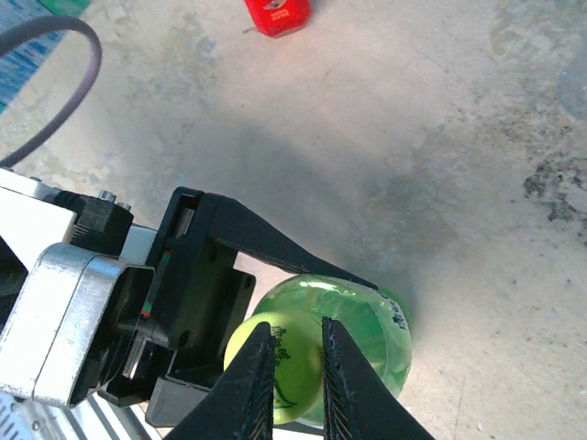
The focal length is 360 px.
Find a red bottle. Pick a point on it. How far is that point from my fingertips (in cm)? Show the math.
Where the fingertips would meet: at (299, 340), depth ≈ 9.6 cm
Red bottle: at (276, 17), depth ≈ 36.4 cm
Ahead = object depth - fingertip depth = 36.4 - 9.6 = 26.8 cm
Right of the fingertips ≈ -1.9 cm
Down from the fingertips ≈ -23.7 cm
Straight-line distance = √(ahead² + right² + down²) = √(26.8² + (-1.9)² + (-23.7)²) = 35.8 cm
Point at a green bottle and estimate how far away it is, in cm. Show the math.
Position in the image: (370, 315)
Edges: (283, 282), (411, 356)
Size in pixels = √((411 - 283)² + (356 - 282)²) = 148 px
Real size ≈ 6.0 cm
Distance from the camera = focal length · real size / size in pixels = 360 · 6.0 / 148 = 14.6 cm
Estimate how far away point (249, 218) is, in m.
0.16
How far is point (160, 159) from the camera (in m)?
0.41
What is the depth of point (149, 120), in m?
0.42
